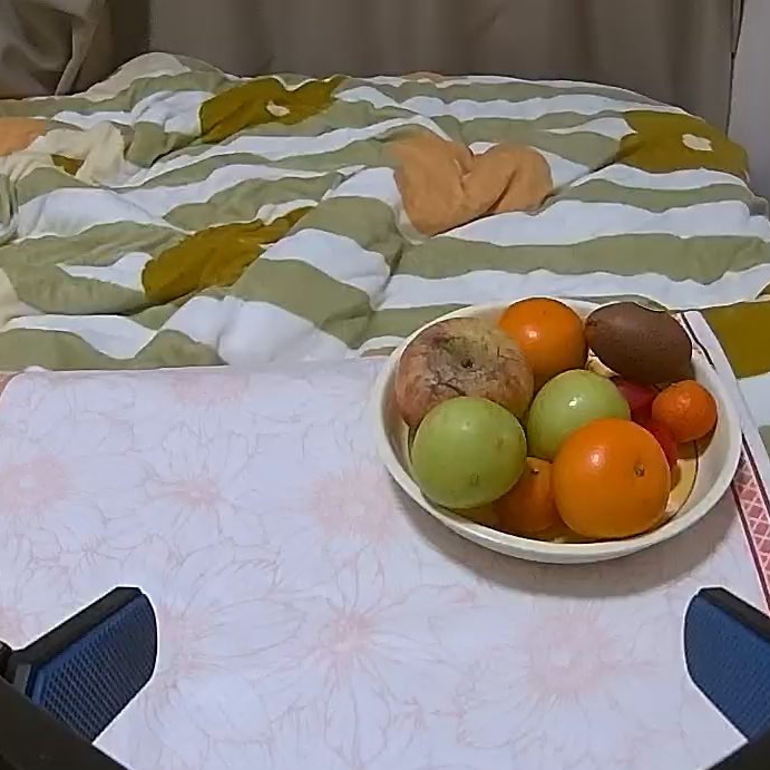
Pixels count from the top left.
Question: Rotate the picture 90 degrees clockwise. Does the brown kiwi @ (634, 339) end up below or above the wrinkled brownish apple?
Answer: Below

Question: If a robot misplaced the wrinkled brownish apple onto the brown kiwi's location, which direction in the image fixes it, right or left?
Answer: Left

